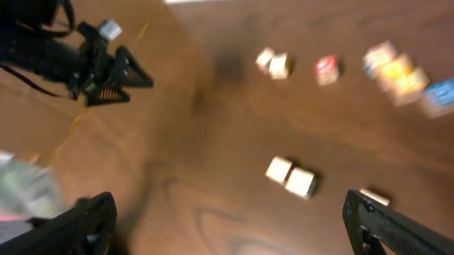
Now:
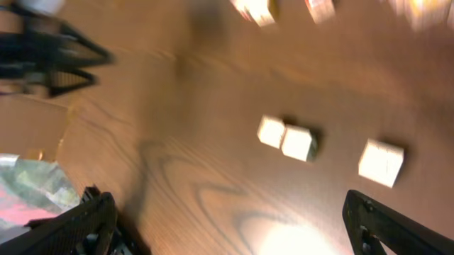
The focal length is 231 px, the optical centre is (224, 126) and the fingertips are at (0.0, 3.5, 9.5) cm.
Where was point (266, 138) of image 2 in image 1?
[271, 173]
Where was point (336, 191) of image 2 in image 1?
[330, 228]
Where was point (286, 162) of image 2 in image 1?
[287, 197]
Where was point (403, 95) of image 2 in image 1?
[388, 155]
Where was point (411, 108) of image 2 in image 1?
[394, 166]
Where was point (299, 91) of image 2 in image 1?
[303, 139]
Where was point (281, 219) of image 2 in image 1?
[278, 249]
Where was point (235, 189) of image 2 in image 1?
[236, 217]
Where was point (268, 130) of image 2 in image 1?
[275, 167]
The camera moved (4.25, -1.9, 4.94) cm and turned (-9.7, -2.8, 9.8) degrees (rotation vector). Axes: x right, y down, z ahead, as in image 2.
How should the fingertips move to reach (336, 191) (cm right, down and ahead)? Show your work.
Same point in image 1: (330, 228)
Lens distortion: small
With the camera's turn undone = (330, 228) rotated by (9.7, 2.8, -9.8) degrees = (350, 167)
Parallax in y = 167 - 191 = -24 px
Pixels from centre = 167 - 126 = 41 px
Depth = (focal length · move down - pixels from centre · move ahead) / parallax = (231 · (-1.9) - 41 · 4.94) / (-24) = (-438.9 - 202.54) / (-24) = -641.44 / (-24) = 26.7 cm
Right of the camera = (x - centre x) · depth / focal length = (336 - 224) · 26.7 / 231 = 12.9 cm
Down from the camera = (y - centre y) · depth / focal length = (191 - 126) · 26.7 / 231 = 7.5 cm
Offset = (right, down, depth) - fingertips = (12.9, 7.5, 26.7) - (0.0, 3.5, 9.5) = (12.9, 4.0, 17.2) cm
Is that point where the fingertips would close? no
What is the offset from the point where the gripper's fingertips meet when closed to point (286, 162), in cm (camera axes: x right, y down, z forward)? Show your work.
Same point in image 1: (287, 197)
Lens distortion: small
With the camera's turn undone = (287, 197) rotated by (9.7, 2.8, -9.8) degrees = (305, 145)
Parallax in x = 305 - 286 = 19 px
Pixels from centre = 305 - 224 = 81 px
Depth = (focal length · move right - pixels from centre · move ahead) / parallax = (231 · 4.25 - 81 · 4.94) / 19 = (981.75 - 400.14) / 19 = 581.61 / 19 = 30.6 cm
Right of the camera = (x - centre x) · depth / focal length = (286 - 224) · 30.6 / 231 = 8.2 cm
Down from the camera = (y - centre y) · depth / focal length = (162 - 126) · 30.6 / 231 = 4.8 cm
Offset = (right, down, depth) - fingertips = (8.2, 4.8, 30.6) - (0.0, 3.5, 9.5) = (8.2, 1.3, 21.1) cm
Is that point where the fingertips would close? no
